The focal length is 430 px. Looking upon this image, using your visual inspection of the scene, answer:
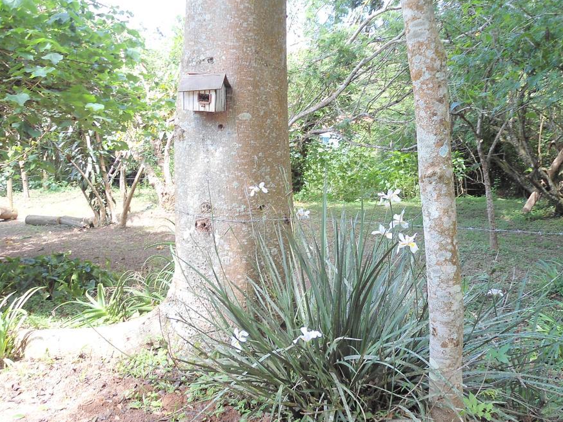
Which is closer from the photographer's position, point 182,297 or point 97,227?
point 182,297

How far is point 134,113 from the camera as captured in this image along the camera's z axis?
469 centimetres

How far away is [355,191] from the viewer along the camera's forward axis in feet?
32.0

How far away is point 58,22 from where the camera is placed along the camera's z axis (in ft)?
11.1

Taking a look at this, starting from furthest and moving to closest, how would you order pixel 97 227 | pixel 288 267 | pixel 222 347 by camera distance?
pixel 97 227
pixel 288 267
pixel 222 347

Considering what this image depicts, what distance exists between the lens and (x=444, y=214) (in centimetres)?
141

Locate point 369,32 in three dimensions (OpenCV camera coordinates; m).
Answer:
(1.45, -2.93, 6.98)

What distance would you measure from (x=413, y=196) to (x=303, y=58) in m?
4.40

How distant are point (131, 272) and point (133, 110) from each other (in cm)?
159

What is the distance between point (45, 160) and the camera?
5.12 metres

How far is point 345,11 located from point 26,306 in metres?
6.68

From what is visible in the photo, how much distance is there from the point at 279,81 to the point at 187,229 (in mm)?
955

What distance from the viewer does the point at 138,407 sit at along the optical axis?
1.92m

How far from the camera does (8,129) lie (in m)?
4.01

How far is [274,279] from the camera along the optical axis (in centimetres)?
198

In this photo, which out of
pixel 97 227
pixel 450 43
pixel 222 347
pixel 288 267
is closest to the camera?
pixel 222 347

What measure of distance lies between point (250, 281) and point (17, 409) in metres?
1.21

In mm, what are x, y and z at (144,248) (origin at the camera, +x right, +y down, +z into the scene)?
(-1910, 522, 6044)

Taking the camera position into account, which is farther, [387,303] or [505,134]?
[505,134]

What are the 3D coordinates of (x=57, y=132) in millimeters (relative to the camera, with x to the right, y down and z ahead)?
(-2302, -808, 4501)

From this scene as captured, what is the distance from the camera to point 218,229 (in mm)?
2249

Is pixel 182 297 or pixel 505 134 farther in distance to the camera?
pixel 505 134

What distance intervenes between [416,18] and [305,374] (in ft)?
4.46
